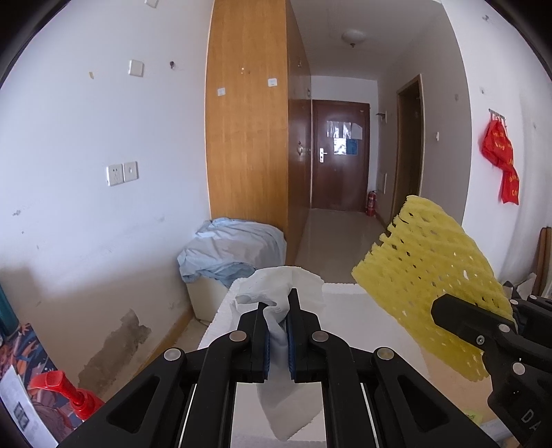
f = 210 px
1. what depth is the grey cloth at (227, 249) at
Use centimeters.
118.2 centimeters
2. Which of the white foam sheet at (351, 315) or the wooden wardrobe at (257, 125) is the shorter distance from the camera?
the white foam sheet
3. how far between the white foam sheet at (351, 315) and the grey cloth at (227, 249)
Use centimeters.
104.2 centimeters
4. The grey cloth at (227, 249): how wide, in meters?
0.644 meters
